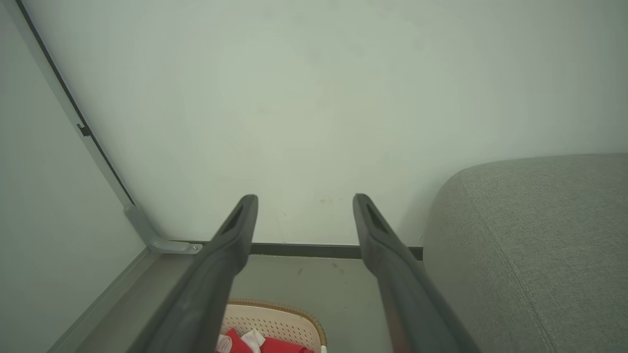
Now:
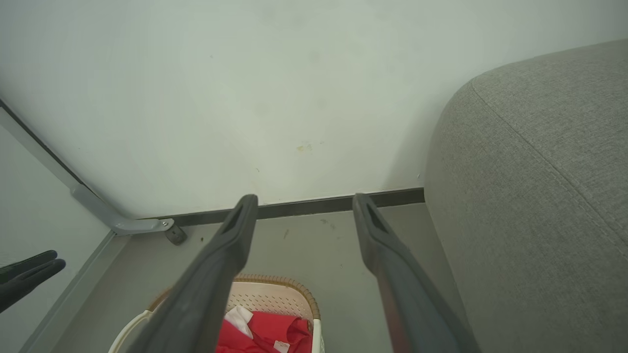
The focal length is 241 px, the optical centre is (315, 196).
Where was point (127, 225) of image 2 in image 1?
[161, 245]
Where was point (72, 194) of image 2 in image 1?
[125, 212]
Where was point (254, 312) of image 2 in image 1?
[267, 337]
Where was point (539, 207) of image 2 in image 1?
[490, 276]
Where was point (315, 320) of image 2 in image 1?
[322, 347]
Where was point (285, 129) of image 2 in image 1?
[313, 185]
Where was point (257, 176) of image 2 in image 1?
[282, 218]
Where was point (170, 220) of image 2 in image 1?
[200, 246]
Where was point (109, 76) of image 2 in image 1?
[185, 129]
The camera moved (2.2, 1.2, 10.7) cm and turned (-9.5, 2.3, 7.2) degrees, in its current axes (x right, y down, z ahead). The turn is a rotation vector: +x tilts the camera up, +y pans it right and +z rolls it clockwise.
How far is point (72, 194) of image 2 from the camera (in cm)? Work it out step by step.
In image 1: (125, 212)
Lens distortion: too large to triangulate
Depth ~ 61.8 cm
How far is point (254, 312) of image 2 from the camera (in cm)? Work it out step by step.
In image 1: (267, 337)
Lens distortion: small
Corrected for the turn = (267, 337) rotated by (9.5, -2.3, -7.2) degrees = (275, 294)
Parallax in x = 275 - 254 = 21 px
Pixels from centre = 275 - 315 = -40 px
Depth = (focal length * move right - pixels from centre * move ahead) / parallax = (241 * 2.2 - (-40) * 10.7) / 21 = (530.2 - (-428)) / 21 = 958.2 / 21 = 45.6 cm
